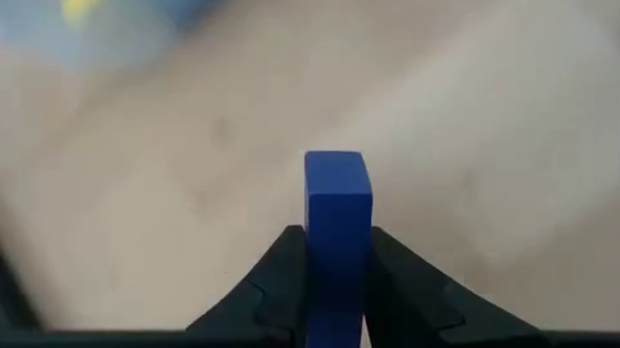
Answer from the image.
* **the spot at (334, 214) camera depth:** 88 mm
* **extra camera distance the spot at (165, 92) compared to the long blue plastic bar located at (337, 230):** 124 mm
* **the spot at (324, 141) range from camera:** 198 mm
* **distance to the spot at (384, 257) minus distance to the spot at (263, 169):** -117 mm
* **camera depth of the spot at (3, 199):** 229 mm
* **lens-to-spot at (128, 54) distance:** 216 mm
